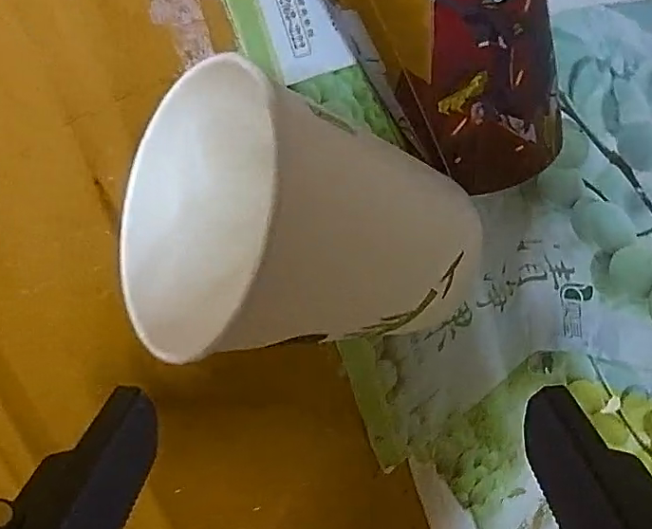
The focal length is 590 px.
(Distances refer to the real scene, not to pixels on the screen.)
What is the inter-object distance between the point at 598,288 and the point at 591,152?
6.4 centimetres

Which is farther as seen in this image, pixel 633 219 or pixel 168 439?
pixel 633 219

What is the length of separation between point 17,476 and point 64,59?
12.2 cm

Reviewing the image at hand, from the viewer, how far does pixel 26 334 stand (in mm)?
148

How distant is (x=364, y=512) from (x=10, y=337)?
156 mm

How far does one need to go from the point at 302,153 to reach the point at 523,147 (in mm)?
90

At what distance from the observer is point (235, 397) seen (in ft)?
0.618

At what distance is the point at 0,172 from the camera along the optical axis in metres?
0.139

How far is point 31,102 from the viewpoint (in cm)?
14.1

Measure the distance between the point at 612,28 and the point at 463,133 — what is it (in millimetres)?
78

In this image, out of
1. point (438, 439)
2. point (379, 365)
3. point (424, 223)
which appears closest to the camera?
point (424, 223)

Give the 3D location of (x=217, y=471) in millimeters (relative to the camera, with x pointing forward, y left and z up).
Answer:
(188, 37, -71)

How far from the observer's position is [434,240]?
149 mm

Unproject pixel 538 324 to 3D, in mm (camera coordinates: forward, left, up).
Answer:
(269, -103, -30)

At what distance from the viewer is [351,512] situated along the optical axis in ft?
0.733

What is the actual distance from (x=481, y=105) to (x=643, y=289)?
0.119 meters

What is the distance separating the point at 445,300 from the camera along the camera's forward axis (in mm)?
166

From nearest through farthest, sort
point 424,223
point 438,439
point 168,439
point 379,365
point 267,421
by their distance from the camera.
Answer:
point 424,223 < point 168,439 < point 267,421 < point 379,365 < point 438,439

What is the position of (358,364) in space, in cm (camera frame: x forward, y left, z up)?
(21.5, -1.2, -3.7)

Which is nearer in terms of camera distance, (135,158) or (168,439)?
(135,158)

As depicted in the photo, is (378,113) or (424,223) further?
(378,113)

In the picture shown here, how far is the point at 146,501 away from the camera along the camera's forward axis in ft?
0.569

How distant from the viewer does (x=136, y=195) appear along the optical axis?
15.2 centimetres
